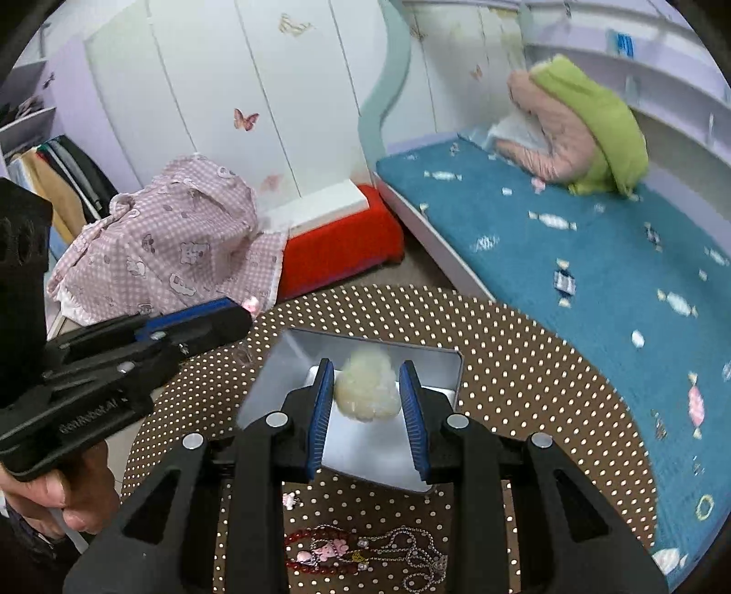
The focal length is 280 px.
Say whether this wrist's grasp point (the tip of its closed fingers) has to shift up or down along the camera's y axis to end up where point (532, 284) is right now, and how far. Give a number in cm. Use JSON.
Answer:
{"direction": "up", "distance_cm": 6.8}

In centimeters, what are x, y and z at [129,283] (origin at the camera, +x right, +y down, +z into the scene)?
(-65.4, -3.9, 58.4)

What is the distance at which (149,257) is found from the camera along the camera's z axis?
0.587m

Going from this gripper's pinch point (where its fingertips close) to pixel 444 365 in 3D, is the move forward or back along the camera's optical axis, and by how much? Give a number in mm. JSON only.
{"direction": "forward", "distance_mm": 48}

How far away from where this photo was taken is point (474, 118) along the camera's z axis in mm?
1268

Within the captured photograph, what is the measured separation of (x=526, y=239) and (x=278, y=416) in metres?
0.837

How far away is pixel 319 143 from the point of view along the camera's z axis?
1208mm

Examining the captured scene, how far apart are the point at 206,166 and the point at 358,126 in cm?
73.1

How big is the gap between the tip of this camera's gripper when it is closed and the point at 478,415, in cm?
12.9

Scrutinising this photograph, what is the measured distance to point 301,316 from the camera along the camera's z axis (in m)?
0.324

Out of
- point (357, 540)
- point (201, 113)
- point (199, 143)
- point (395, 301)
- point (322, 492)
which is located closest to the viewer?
point (357, 540)

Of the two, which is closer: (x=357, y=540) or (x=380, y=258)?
(x=357, y=540)

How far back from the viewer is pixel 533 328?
0.237 metres

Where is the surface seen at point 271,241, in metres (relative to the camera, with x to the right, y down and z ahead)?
(-0.390, -0.233, 1.124)

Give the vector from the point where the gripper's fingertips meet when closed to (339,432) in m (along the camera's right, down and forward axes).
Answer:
(-0.023, 0.077, 0.089)

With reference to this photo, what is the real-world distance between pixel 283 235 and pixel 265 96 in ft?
2.198

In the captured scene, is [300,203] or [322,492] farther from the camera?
[300,203]

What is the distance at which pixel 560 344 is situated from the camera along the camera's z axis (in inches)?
8.53

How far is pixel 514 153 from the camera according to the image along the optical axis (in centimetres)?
99.3

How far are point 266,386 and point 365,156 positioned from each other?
135.3cm

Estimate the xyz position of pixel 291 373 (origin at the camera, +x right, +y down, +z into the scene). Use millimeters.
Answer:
(-61, 63, 223)

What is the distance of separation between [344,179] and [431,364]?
1.366 metres

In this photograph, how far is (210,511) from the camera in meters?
0.048

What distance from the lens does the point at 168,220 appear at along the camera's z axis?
67.4cm

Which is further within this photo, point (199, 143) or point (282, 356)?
point (199, 143)

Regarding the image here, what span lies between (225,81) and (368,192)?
901 mm

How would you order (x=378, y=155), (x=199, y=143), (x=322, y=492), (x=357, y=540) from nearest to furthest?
(x=357, y=540), (x=322, y=492), (x=199, y=143), (x=378, y=155)
